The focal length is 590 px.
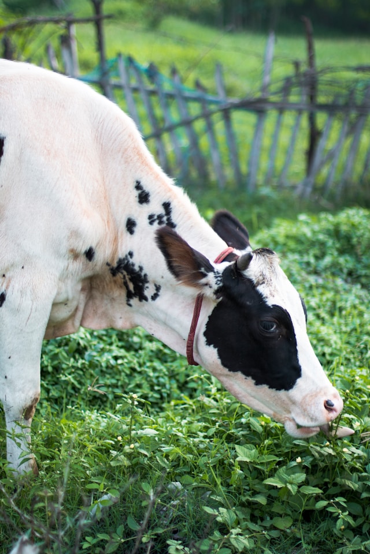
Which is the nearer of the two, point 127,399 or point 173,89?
point 127,399

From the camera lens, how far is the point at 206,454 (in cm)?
310

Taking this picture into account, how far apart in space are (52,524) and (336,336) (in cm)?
248

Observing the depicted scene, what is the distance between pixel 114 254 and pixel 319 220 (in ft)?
12.9

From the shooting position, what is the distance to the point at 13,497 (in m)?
2.57

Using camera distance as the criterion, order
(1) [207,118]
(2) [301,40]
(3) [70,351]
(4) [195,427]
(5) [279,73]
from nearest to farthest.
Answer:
(4) [195,427]
(3) [70,351]
(1) [207,118]
(5) [279,73]
(2) [301,40]

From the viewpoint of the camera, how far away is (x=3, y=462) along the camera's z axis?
2.96 m

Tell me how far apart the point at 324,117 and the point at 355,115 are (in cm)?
495

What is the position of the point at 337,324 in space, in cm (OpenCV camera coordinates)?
(119, 37, 459)

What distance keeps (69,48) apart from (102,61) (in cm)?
48

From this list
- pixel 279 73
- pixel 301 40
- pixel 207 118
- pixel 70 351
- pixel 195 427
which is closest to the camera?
pixel 195 427

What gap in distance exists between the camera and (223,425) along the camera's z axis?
11.1ft

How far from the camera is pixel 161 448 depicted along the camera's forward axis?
2.98 meters

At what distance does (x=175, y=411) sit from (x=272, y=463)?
0.87 m

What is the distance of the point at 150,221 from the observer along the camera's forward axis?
3.10 metres

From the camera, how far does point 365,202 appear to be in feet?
26.9

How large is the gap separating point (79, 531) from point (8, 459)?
4.05 ft

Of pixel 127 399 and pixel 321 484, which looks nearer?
pixel 321 484

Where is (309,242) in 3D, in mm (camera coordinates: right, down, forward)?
(1230, -341, 5848)

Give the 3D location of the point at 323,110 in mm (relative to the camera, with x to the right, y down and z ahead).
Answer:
(1869, -2252, 7957)

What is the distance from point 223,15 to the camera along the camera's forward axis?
24.4 meters

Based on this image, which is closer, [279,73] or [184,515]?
[184,515]

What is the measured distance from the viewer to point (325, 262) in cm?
550
